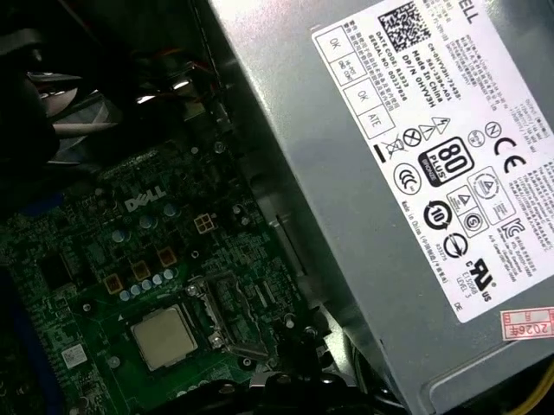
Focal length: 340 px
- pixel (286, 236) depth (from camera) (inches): 8.9
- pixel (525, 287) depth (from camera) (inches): 3.2
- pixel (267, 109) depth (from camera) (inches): 3.2
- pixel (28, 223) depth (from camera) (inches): 8.5
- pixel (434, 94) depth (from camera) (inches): 3.3
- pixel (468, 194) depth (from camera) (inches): 3.2
